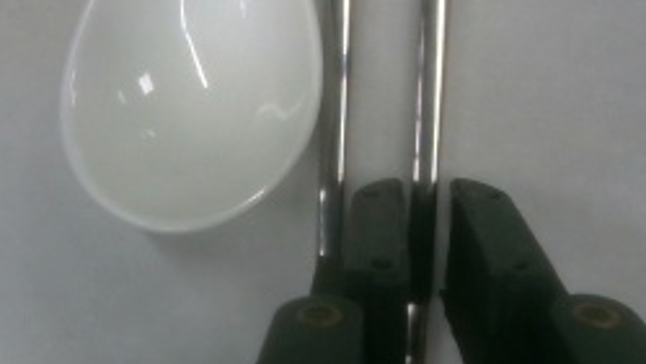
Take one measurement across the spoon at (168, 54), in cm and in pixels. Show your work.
Physical span ≈ 4.2 cm
Edges: (71, 54), (319, 54)
Span in pixels = 319 - 71 = 248 px
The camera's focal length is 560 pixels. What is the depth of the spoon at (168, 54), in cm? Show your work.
Distance from the camera = focal length * physical span / span in pixels = 560 * 4.2 / 248 = 9.5 cm
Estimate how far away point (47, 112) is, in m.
0.110
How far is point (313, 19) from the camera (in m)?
0.099
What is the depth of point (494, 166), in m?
0.110
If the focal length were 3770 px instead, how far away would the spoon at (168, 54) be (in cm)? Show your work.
Distance from the camera = focal length * physical span / span in pixels = 3770 * 4.2 / 248 = 63.8 cm
